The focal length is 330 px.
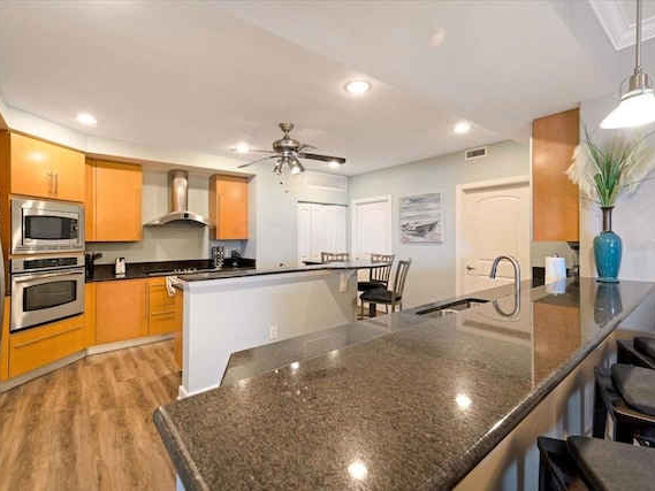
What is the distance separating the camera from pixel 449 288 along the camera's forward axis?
435 centimetres

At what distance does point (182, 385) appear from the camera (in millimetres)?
2518

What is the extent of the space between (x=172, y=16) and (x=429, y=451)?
6.83ft

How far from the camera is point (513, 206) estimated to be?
3838 mm

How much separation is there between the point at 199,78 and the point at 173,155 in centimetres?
198

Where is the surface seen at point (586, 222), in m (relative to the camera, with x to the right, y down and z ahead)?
(1.71, -0.15, 2.22)

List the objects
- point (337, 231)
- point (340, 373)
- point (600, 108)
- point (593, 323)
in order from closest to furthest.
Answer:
point (340, 373) < point (593, 323) < point (600, 108) < point (337, 231)

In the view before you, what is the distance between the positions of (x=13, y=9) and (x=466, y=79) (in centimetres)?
234

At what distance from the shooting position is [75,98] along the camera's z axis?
8.23ft

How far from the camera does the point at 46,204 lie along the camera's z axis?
9.66 feet

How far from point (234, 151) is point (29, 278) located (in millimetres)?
2419

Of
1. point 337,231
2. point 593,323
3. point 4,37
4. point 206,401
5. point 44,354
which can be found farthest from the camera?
point 337,231

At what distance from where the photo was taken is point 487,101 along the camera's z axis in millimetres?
2109

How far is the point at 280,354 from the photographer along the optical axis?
3.98ft

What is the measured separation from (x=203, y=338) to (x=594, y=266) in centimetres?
278

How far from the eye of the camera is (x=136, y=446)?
196cm

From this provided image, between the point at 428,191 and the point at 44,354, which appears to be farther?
the point at 428,191

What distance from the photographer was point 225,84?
2333 mm

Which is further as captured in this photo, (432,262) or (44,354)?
(432,262)

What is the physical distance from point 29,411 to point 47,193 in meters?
1.88

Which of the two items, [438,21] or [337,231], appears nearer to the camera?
[438,21]

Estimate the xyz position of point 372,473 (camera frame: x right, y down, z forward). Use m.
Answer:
(0.05, 0.28, 0.40)

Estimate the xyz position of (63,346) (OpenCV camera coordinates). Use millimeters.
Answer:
(-2569, 985, 3092)
